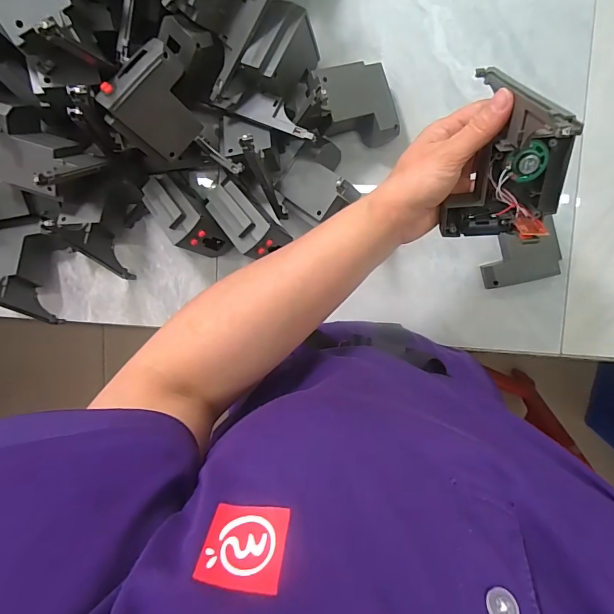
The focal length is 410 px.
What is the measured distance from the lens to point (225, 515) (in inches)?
6.47

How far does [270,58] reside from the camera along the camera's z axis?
0.36m

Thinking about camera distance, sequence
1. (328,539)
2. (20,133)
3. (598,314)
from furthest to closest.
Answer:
(598,314) > (20,133) > (328,539)

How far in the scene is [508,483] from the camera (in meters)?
0.20

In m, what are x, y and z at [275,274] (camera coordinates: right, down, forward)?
(-0.021, -0.024, 0.277)

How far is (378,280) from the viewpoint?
1.541ft

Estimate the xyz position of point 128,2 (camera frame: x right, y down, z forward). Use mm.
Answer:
(-158, -270, 343)

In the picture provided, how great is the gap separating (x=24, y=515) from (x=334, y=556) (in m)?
0.12

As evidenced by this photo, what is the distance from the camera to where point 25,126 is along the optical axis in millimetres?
394

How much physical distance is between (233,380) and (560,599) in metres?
0.20

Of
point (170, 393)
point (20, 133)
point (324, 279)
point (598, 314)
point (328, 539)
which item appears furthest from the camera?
point (598, 314)

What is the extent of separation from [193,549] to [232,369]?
0.414 ft

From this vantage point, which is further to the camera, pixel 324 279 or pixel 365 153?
pixel 365 153

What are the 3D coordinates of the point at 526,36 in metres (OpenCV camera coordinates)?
(0.234, -0.289, 0.400)

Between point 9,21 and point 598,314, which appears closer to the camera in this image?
point 9,21

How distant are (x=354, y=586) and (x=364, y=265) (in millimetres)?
197

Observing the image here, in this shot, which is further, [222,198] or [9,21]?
[222,198]

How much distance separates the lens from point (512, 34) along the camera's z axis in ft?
1.32

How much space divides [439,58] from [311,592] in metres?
0.47

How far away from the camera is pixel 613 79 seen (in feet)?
1.30

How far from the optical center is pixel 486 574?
0.16 m

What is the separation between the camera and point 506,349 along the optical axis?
1.523 ft

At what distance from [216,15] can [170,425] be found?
343 mm
